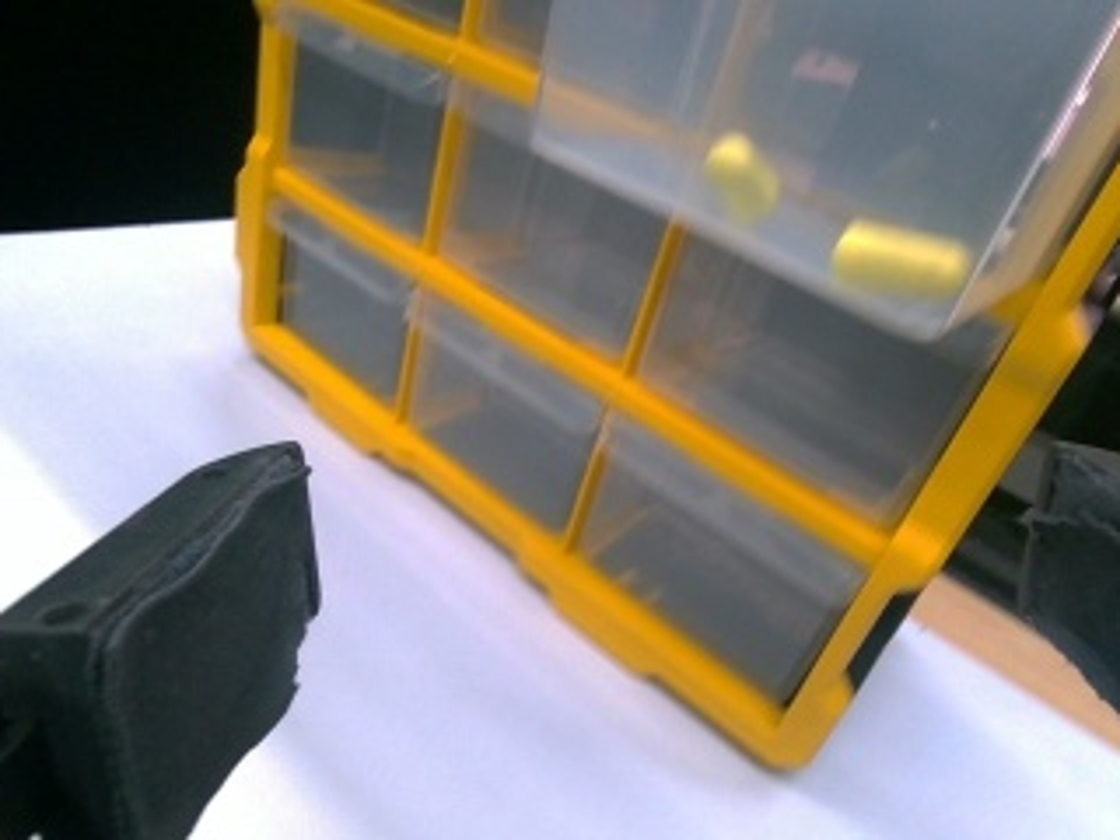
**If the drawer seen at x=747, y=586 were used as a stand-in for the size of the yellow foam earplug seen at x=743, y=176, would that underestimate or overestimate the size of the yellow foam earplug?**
overestimate

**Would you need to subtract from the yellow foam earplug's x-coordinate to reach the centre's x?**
yes

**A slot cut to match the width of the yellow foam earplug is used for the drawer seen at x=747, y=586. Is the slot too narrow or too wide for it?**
too narrow

